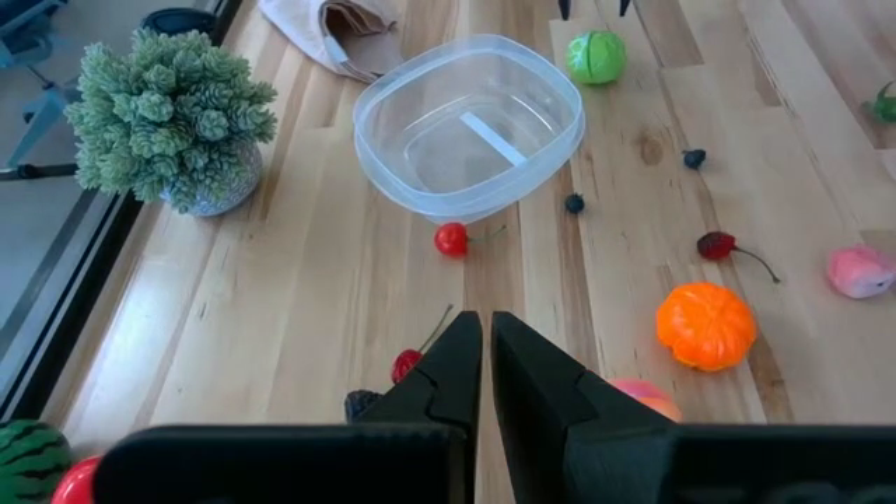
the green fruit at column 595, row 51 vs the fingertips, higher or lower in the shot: higher
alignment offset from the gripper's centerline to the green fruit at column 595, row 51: right 11.6 cm and up 9.0 cm
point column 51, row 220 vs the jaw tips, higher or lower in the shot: higher
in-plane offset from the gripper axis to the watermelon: left 29.2 cm and down 17.4 cm
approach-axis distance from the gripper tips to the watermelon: 14.2 cm
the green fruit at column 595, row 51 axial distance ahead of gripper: 34.0 cm
